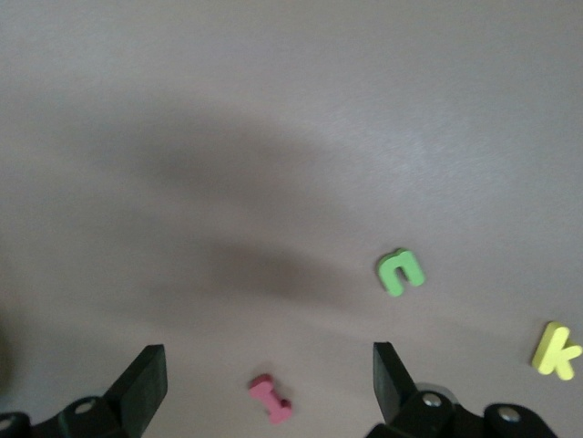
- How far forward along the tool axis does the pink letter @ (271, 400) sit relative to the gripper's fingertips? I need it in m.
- The pink letter @ (271, 400) is 0.063 m ahead.
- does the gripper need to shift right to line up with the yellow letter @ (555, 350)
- yes
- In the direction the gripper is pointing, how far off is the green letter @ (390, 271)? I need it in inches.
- Roughly 2.1 in.
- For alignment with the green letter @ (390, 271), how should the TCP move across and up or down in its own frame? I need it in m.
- The alignment correction needed for the green letter @ (390, 271) in the tool frame is 0.071 m to the right and 0.023 m up.
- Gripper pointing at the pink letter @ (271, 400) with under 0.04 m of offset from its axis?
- no
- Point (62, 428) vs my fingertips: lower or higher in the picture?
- In the picture, point (62, 428) appears lower than the fingertips.
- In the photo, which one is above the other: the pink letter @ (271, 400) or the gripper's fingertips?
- In the photo, the gripper's fingertips are above the pink letter @ (271, 400).
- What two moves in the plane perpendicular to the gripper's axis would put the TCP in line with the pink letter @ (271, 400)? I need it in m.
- To line the gripper up with the pink letter @ (271, 400) in its own frame, it should move 0.003 m to the left and 0.068 m down.
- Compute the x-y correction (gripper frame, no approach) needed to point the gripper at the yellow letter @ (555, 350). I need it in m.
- You'd move 0.175 m to the right and 0.028 m down.
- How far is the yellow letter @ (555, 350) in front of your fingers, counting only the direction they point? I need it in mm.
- 51 mm.
